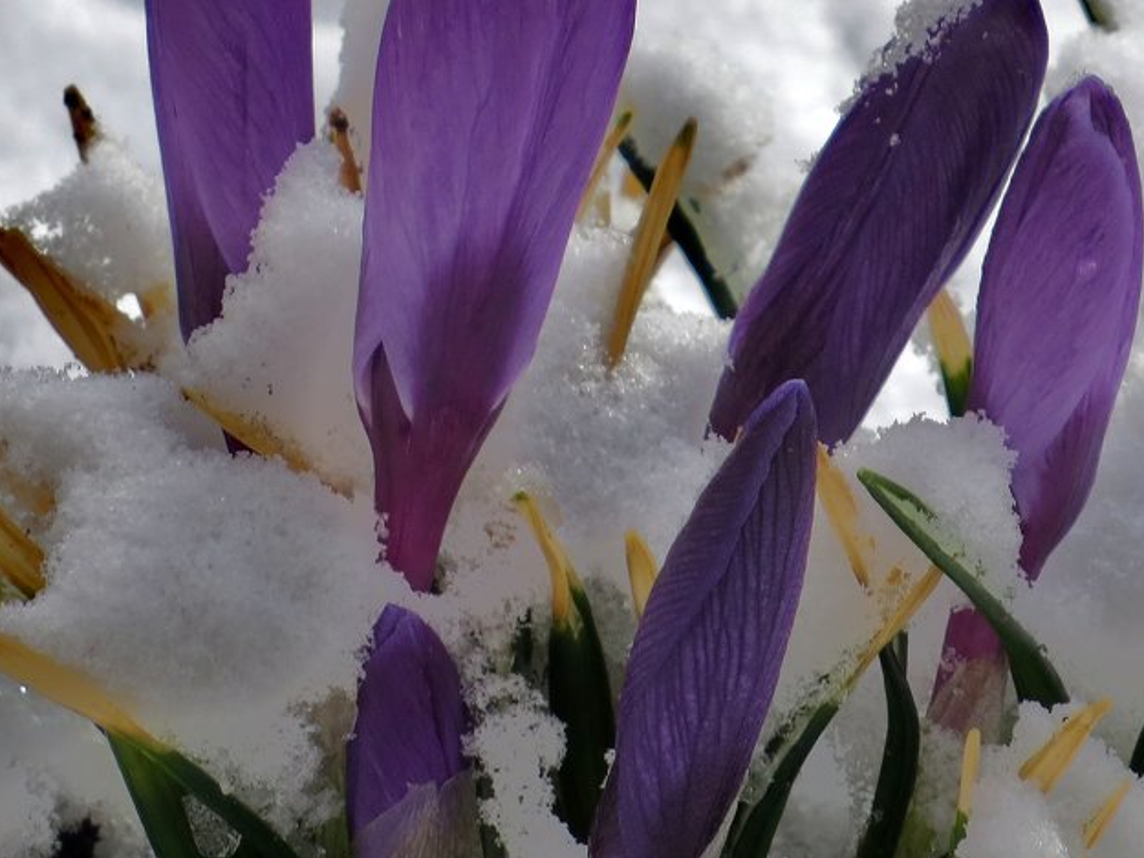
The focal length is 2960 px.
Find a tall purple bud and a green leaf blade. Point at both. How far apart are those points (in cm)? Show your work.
Tall purple bud: at (485, 145), depth: about 14.7 cm
Green leaf blade: at (972, 588), depth: about 15.6 cm
Difference in the image plane: about 3.4 cm
Depth difference = 15.6 - 14.7 = 0.9 cm
Distance = sqrt(difference in the image plane^2 + depth difference^2) = sqrt(3.4^2 + 0.9^2) = 3.5 cm
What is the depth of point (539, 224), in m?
0.152
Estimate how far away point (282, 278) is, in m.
0.163
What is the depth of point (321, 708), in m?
0.163
